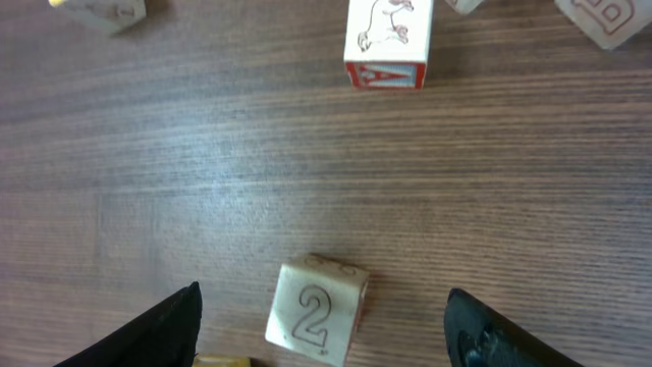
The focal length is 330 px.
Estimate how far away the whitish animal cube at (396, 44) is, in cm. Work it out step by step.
Real span ~ 2.9 cm
Opposite edges: (345, 44), (429, 44)
Span in the image = 429 - 345 = 84 px
Depth = focal length * real span / span in the image = 330 * 2.9 / 84 = 11.4 cm
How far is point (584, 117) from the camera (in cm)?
12.7
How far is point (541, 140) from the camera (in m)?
0.130
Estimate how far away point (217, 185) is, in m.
0.162
